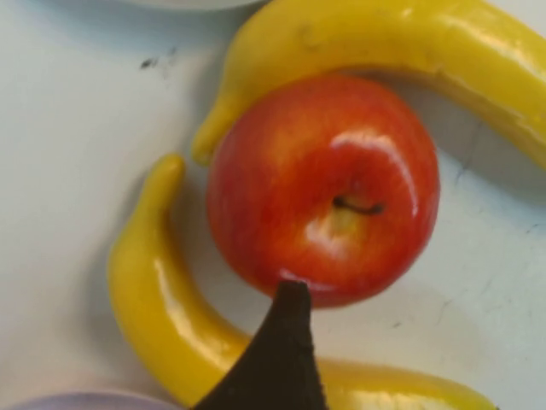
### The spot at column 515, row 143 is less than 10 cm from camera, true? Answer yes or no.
No.

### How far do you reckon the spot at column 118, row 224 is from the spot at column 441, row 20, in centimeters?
About 15.2 cm, straight-line.

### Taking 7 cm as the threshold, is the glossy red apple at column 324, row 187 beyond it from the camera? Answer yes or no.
Yes.

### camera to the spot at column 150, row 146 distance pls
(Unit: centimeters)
Depth: 22.1 cm.

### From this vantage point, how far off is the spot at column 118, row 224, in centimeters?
Looks like 22.8 cm.

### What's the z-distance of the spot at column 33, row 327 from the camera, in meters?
I'd say 0.236 m.

